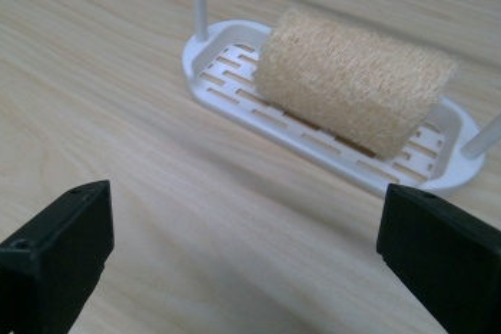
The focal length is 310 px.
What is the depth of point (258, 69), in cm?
15.8
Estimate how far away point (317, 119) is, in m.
0.158
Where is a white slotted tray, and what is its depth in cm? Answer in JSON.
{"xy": [430, 168], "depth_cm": 16.1}
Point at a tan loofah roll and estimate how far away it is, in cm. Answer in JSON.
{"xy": [357, 80], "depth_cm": 13.5}
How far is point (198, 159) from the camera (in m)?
0.168
